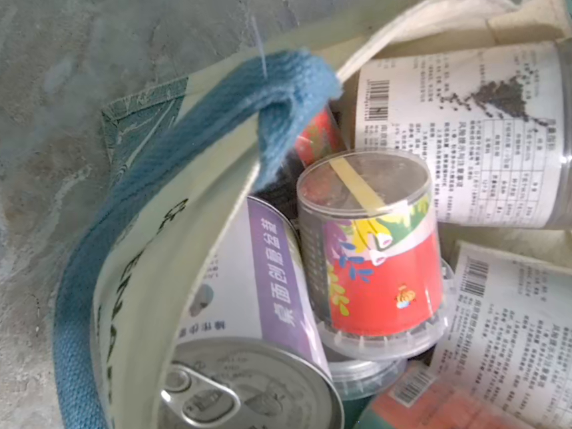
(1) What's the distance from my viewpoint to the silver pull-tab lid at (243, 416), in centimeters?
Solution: 15.0cm
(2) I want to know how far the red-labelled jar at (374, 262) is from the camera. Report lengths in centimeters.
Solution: 18.9cm
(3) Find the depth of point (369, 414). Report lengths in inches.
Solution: 8.2in
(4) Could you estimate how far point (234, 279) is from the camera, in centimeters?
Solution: 15.1cm
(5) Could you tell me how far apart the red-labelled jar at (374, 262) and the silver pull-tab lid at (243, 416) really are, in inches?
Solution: 3.0in
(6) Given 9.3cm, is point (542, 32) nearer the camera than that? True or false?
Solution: false
